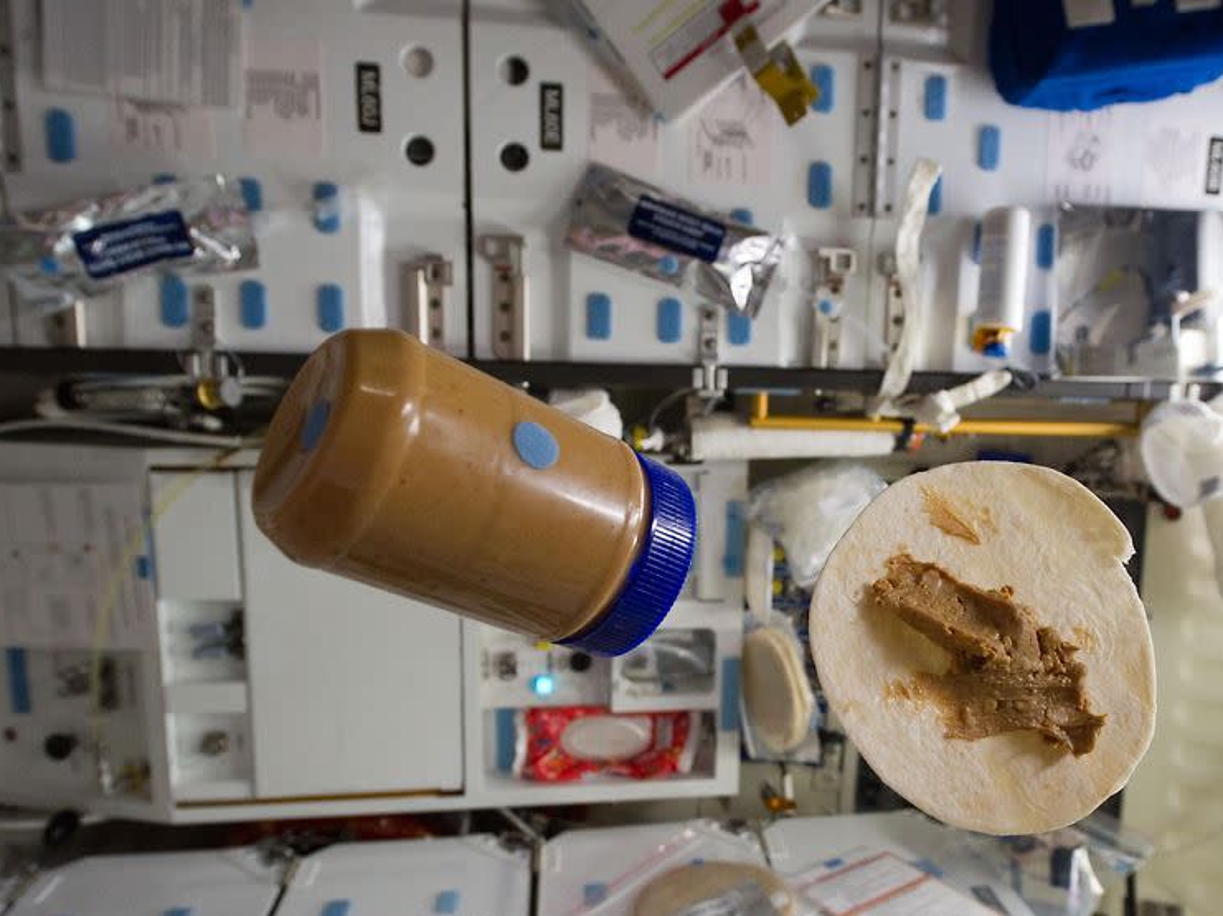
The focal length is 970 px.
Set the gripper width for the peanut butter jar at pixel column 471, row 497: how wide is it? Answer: About 9.4 cm.
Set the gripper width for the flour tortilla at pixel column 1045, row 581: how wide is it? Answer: About 14.5 cm.
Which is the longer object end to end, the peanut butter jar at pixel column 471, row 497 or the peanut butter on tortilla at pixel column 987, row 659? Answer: The peanut butter jar.
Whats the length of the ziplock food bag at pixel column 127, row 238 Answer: About 18.8 cm.
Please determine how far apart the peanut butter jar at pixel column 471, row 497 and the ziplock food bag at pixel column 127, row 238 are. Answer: About 52.9 cm.
